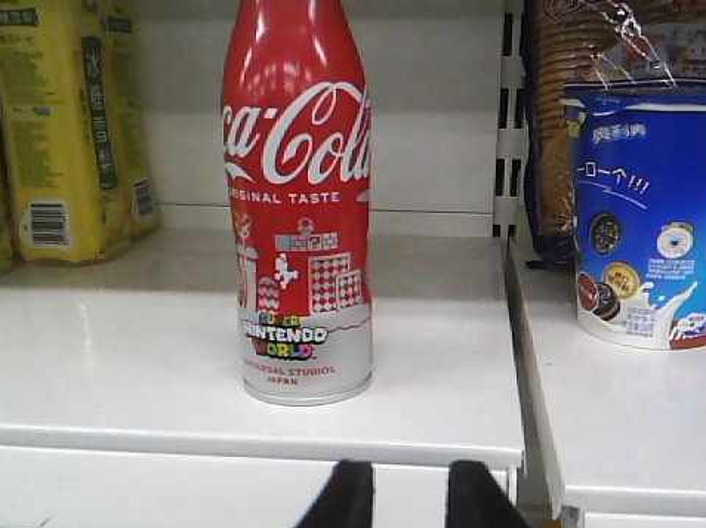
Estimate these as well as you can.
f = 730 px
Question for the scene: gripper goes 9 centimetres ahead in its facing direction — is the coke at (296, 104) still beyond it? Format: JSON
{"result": true}
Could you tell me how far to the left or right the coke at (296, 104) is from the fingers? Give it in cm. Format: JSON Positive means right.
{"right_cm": -3.6}
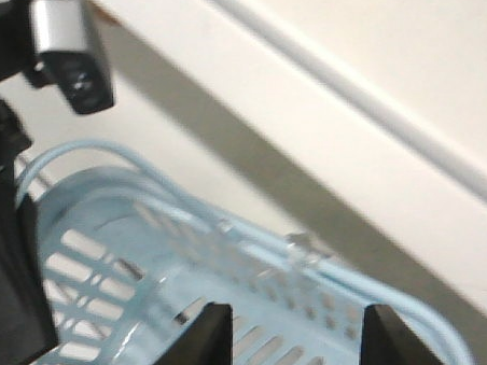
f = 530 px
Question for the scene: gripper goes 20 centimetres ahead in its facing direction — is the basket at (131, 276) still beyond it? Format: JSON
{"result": true}
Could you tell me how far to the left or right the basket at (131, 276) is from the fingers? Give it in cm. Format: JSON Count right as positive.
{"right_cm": -13.0}
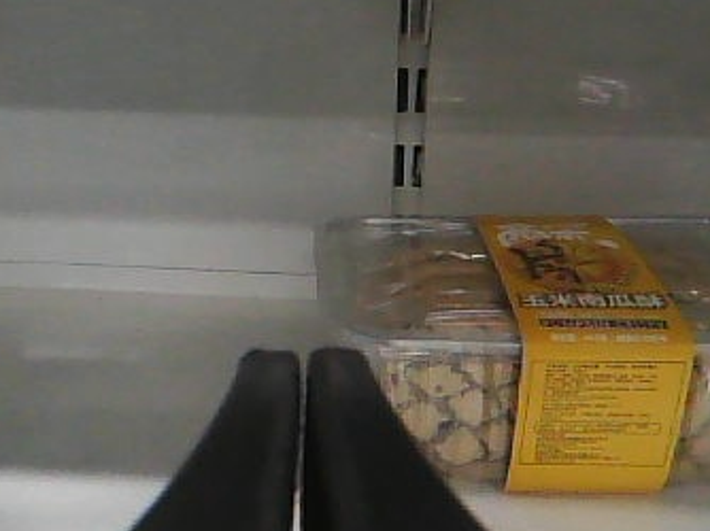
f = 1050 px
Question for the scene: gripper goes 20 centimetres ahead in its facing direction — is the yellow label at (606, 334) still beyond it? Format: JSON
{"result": true}
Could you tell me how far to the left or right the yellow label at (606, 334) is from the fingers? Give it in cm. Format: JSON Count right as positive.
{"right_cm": 13.0}
